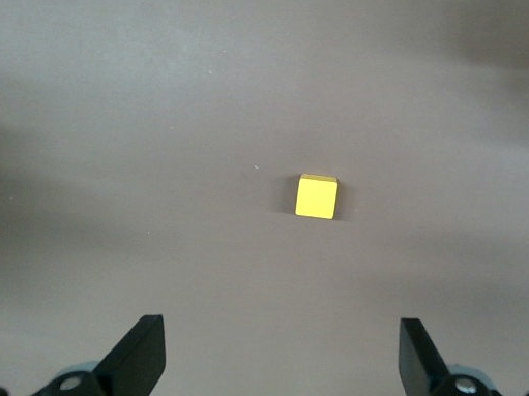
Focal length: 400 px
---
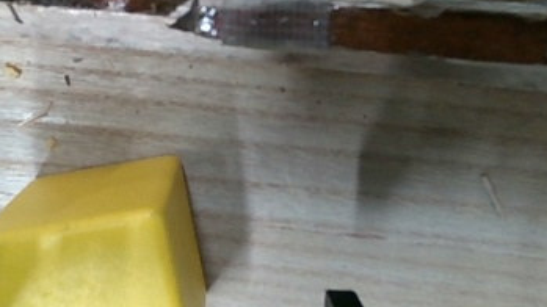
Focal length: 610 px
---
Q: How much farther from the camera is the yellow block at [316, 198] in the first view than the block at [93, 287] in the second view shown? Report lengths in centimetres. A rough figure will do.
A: 38cm
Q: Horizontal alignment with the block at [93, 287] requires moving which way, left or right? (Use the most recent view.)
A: left
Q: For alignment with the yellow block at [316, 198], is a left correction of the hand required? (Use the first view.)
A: nope
